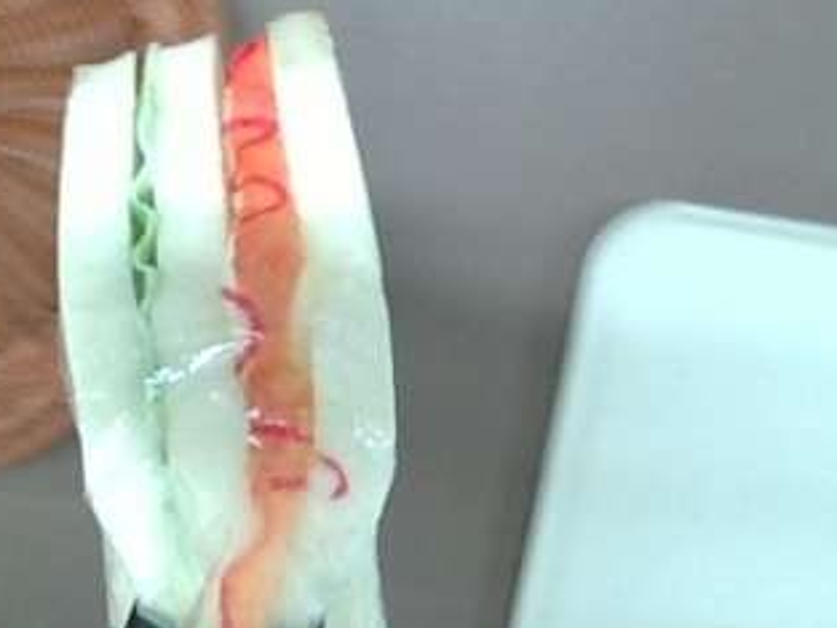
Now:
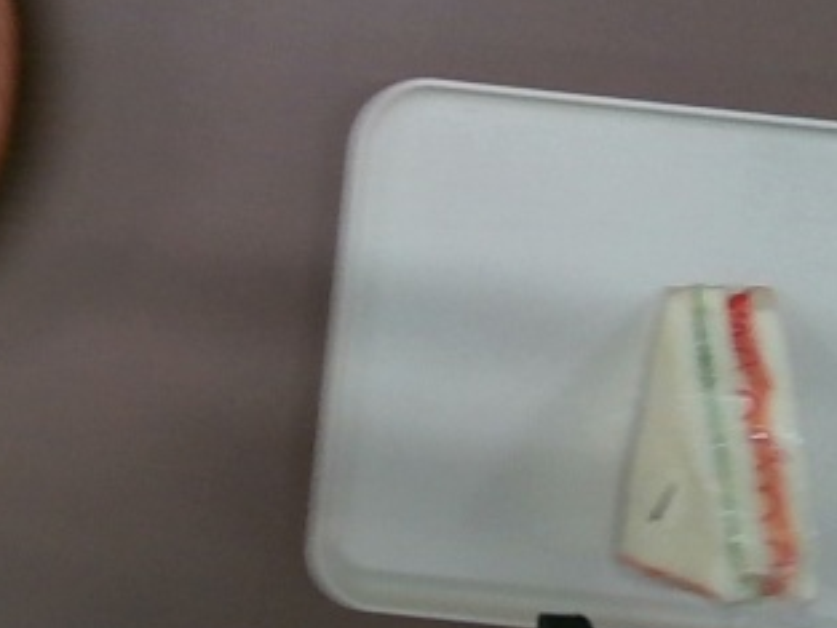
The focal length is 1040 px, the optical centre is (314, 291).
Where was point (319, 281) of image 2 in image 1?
[530, 419]
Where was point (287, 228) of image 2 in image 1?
[499, 358]
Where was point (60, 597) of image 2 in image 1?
out of view
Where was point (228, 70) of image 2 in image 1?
[449, 179]
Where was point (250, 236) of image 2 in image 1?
[456, 364]
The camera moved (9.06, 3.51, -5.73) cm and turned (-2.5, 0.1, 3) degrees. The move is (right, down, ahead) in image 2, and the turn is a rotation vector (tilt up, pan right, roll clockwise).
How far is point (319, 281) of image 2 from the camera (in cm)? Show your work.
Match in image 1: (530, 419)
Lens distortion: small
Corrected for the turn = (530, 419) rotated by (2.5, -0.1, -3) degrees = (532, 362)
Parallax in x = 532 - 319 = 213 px
Pixels from centre = 532 - 314 = 218 px
Depth = (focal length · move right - pixels from centre · move ahead) / parallax = (1040 · 9.06 - 218 · (-5.73)) / 213 = (9422.4 - (-1249.14)) / 213 = 10671.54 / 213 = 50.1 cm
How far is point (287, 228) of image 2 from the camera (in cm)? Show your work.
Match in image 1: (499, 358)
Lens distortion: small
Corrected for the turn = (499, 358) rotated by (2.5, -0.1, -3) degrees = (499, 303)
Parallax in x = 499 - 287 = 212 px
Pixels from centre = 499 - 314 = 185 px
Depth = (focal length · move right - pixels from centre · move ahead) / parallax = (1040 · 9.06 - 185 · (-5.73)) / 212 = (9422.4 - (-1060.05)) / 212 = 10482.45 / 212 = 49.4 cm
